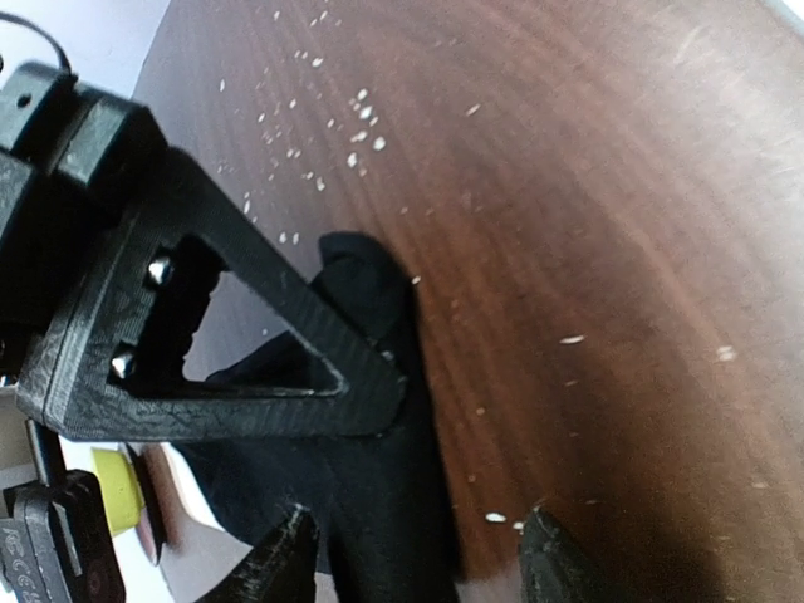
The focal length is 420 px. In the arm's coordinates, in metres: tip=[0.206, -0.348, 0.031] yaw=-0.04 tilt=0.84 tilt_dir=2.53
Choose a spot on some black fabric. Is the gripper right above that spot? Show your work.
Black fabric: at (374, 495)
Spot straight below the gripper: (468, 506)
Gap right in the image ~ -0.018 m
Gap up in the image ~ 0.003 m
Image right, in the arm's axes = (cos(yaw), sin(yaw)) = (cos(-0.04), sin(-0.04)) = (0.999, -0.040)
Image up, in the arm's axes = (-sin(yaw), cos(yaw)) = (0.040, 0.999)
Move = gap right * image right + gap up * image up = -0.018 * (0.999, -0.040) + 0.003 * (0.040, 0.999) = (-0.018, 0.004) m
New position = tip + move = (0.206, -0.348) + (-0.018, 0.004) = (0.188, -0.344) m
Distance to move = sqrt((-0.018)**2 + 0.004**2) = 0.018 m
Lined up (within 0.02 m)? 0.018 < 0.02, so yes
